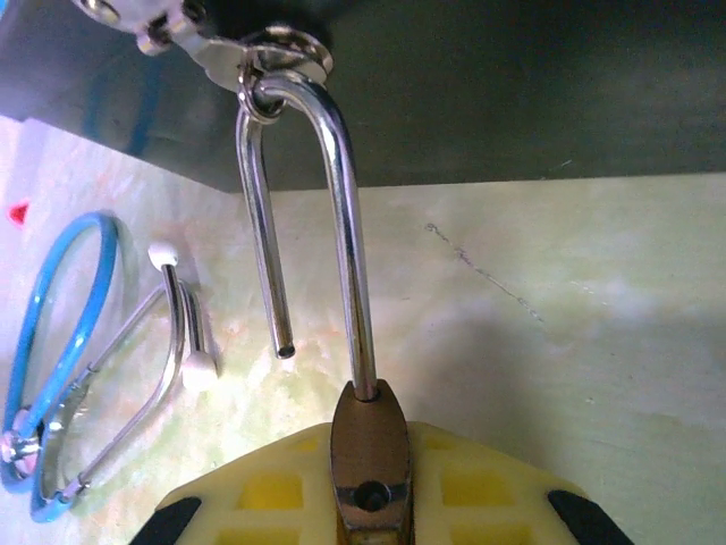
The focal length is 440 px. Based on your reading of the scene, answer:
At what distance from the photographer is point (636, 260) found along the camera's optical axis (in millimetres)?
80

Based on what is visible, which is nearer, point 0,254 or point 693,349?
point 693,349

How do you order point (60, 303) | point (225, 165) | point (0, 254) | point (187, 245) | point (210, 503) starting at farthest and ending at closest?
point (0, 254) → point (60, 303) → point (187, 245) → point (225, 165) → point (210, 503)

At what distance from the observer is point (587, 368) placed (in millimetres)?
81

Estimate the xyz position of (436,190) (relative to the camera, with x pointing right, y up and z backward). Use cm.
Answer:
(1.8, 2.1, -11.3)

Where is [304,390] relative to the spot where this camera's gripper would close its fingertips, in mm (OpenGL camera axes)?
(-20, 2, -37)

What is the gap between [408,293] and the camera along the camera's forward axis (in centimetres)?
11.2

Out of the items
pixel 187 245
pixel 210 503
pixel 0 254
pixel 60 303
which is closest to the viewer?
pixel 210 503

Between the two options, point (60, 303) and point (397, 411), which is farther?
point (60, 303)

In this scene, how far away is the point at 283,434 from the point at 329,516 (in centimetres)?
7.4

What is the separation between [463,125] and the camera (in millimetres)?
76

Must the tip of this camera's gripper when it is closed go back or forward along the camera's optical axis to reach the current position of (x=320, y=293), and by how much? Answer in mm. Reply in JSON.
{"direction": "forward", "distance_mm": 41}

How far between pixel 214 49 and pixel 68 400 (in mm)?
263

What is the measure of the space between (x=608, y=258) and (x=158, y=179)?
0.756 feet

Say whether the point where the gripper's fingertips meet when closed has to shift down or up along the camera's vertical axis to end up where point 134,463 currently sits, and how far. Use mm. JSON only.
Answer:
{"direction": "down", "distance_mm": 47}

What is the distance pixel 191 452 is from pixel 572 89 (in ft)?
0.55

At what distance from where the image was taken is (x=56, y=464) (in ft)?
0.82

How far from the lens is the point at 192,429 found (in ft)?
0.54

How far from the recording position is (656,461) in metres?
0.07

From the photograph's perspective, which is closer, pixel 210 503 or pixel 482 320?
pixel 210 503

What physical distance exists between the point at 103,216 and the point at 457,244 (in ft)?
0.84

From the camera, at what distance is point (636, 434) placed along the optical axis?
7.4cm

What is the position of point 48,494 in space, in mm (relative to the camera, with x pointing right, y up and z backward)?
(-176, -122, -242)

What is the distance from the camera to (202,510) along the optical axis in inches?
2.40

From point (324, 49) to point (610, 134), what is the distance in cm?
4.8

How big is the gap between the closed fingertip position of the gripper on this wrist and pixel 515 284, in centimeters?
4.5

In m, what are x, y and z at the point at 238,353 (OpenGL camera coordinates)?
(-0.045, -0.028, -0.156)
